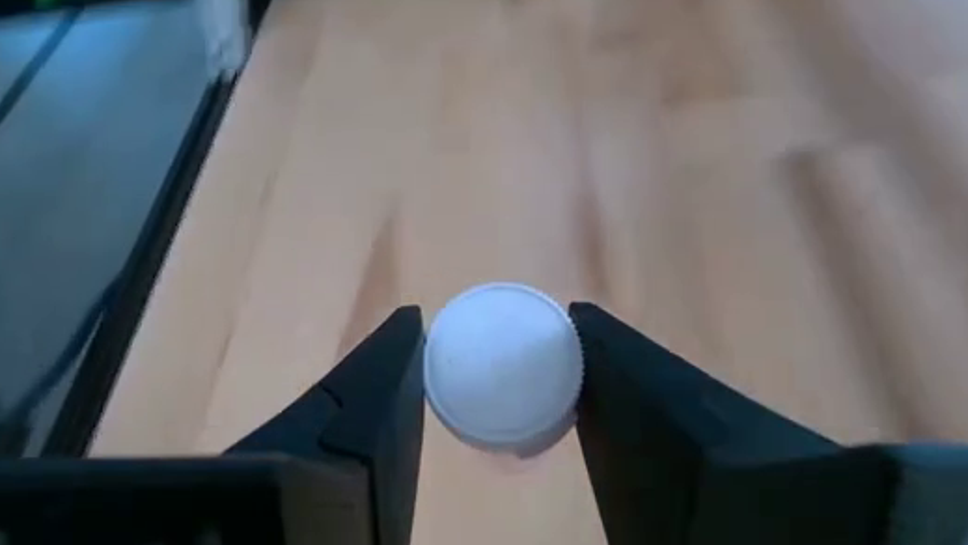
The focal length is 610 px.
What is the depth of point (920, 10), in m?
0.343
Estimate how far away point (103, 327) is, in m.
0.295
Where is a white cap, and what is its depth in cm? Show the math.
Position in the image: (502, 359)
Opposite edges: (488, 449), (518, 284)
Size in the image = √((518 - 488)² + (449 - 284)²) = 168 px
Real size ≈ 2.7 cm
Depth = focal length × real size / size in the image = 610 × 2.7 / 168 = 9.8 cm
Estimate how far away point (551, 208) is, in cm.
29.8
